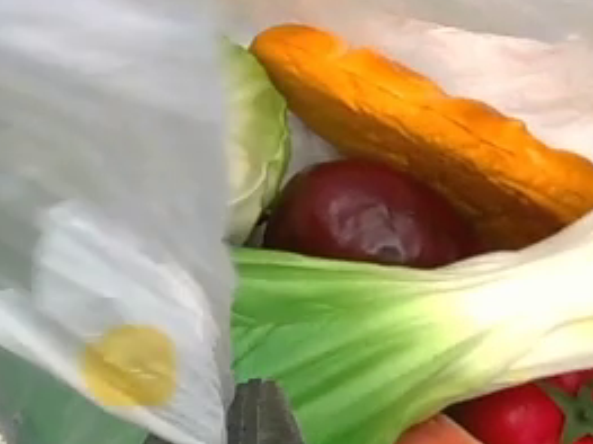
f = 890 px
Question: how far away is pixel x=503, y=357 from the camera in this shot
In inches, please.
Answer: 11.2 inches.

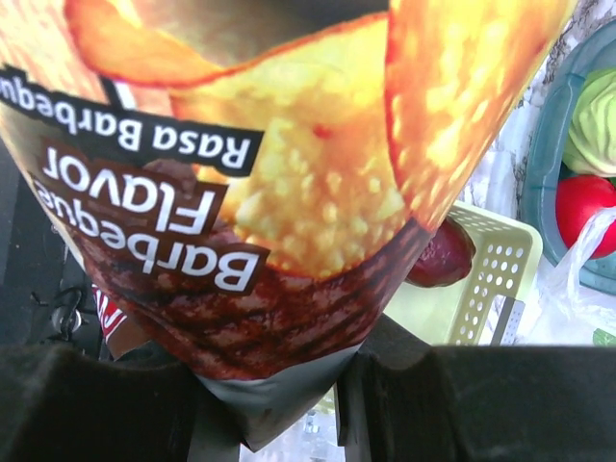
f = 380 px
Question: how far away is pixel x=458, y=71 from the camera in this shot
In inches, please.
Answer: 1.8 inches.

